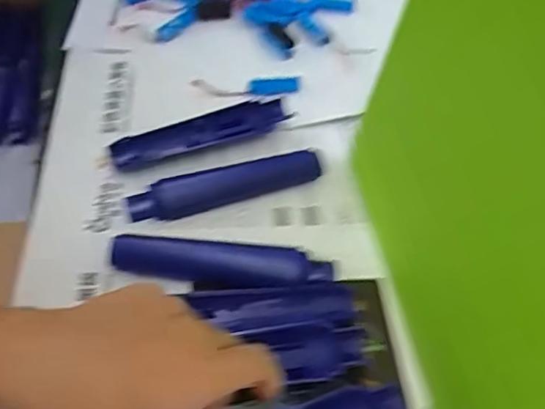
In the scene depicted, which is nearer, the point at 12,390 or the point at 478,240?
the point at 12,390

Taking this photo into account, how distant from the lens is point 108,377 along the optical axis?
267 millimetres

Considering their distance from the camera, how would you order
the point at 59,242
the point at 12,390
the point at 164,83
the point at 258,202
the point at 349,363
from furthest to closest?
the point at 164,83
the point at 59,242
the point at 258,202
the point at 349,363
the point at 12,390

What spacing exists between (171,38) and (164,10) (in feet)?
0.126

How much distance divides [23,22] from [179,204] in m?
0.482

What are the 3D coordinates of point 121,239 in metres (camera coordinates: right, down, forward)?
(-0.112, 0.026, 0.426)

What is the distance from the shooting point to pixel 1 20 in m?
0.817

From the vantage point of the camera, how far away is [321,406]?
365mm

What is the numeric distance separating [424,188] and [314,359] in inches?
7.26

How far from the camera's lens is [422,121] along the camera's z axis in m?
0.441

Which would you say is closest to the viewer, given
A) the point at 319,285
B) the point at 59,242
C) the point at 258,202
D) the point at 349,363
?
the point at 349,363

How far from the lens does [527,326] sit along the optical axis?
558 mm

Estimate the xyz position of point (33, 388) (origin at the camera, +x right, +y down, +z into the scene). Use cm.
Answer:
(-11.2, 8.6, 26.6)

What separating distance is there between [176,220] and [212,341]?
0.183 metres

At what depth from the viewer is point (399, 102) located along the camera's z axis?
1.433ft

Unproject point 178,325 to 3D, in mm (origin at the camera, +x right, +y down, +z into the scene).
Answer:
(-47, 61, 290)

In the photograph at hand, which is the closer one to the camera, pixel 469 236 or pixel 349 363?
pixel 349 363

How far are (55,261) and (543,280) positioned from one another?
17.98 inches

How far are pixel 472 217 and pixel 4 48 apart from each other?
2.264 ft

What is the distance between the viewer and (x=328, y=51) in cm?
61.1

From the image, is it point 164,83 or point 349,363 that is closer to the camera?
point 349,363

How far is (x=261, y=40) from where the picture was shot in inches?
24.51
